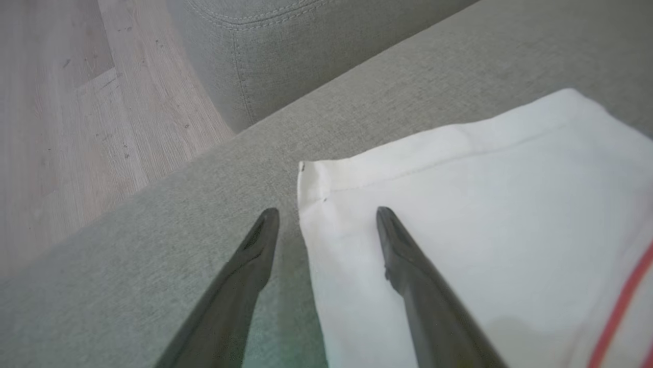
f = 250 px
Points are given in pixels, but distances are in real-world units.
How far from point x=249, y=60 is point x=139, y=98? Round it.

approximately 60 centimeters

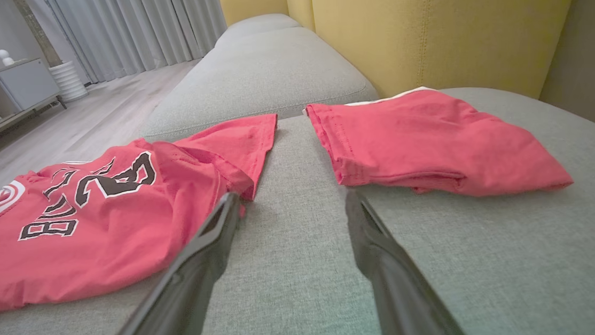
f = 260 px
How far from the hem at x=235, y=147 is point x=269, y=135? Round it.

approximately 5 centimeters

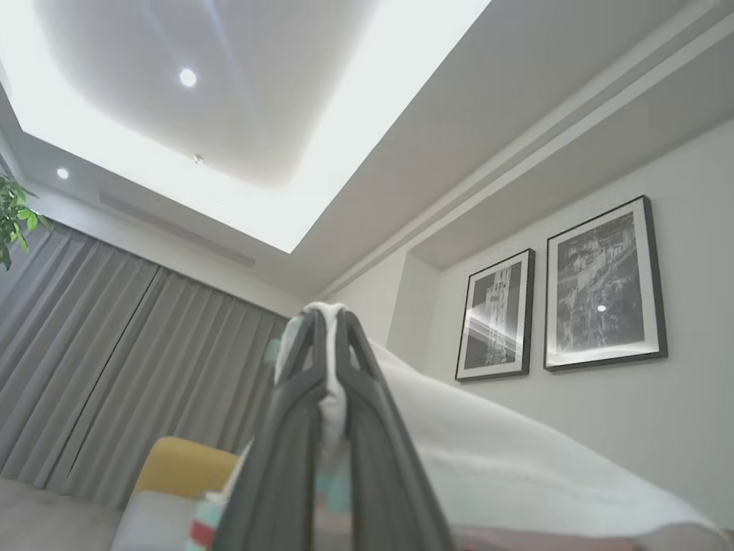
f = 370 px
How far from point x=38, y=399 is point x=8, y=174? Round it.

approximately 189 centimeters

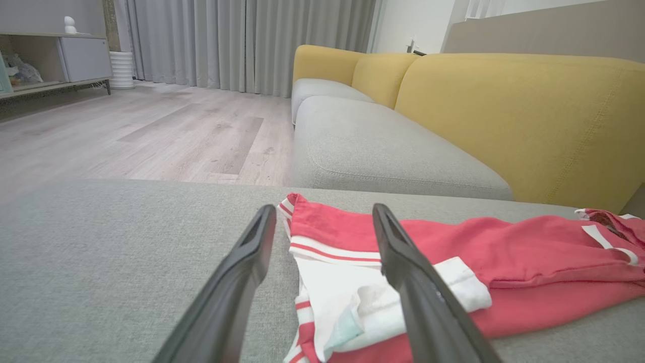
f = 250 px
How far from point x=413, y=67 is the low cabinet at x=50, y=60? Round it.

approximately 250 centimeters

